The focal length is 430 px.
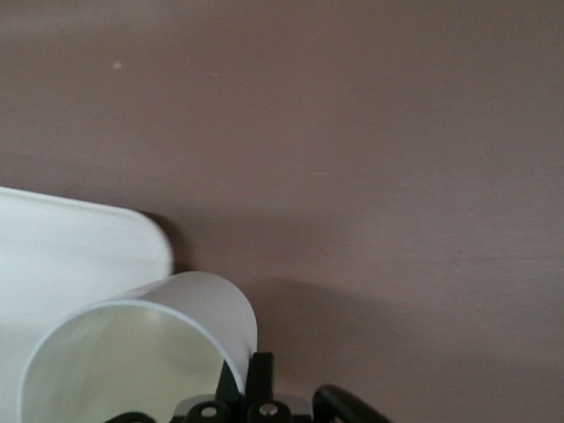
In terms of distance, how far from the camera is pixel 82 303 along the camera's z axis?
25.9cm

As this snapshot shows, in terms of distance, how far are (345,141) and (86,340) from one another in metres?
0.173

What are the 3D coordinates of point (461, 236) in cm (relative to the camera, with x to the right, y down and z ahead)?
(10.3, 1.4, 24.7)

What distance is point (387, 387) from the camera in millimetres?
244

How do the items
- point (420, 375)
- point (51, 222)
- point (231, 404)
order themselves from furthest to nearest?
point (51, 222), point (420, 375), point (231, 404)

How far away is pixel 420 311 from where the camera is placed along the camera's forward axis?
0.246 meters

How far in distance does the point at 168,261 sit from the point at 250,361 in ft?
0.396

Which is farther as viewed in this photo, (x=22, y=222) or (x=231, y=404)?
(x=22, y=222)

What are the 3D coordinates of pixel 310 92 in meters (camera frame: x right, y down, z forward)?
(0.017, -0.072, 0.261)

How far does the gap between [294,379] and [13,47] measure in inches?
11.01

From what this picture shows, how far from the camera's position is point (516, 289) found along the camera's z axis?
242 millimetres

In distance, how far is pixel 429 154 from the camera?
25.2 cm

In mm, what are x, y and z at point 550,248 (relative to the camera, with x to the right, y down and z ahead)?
(152, 21, 242)

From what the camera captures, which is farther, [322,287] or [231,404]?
[322,287]

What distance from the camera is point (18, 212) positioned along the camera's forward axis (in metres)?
0.267

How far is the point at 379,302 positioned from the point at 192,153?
144 mm

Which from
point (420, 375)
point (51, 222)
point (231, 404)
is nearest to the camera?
point (231, 404)

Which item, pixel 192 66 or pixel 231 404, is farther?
pixel 192 66

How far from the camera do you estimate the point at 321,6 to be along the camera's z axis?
10.41 inches

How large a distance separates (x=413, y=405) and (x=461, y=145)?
152 mm

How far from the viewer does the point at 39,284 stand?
263 millimetres

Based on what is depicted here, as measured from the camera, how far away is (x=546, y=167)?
0.246 m

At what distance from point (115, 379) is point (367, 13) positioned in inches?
9.48
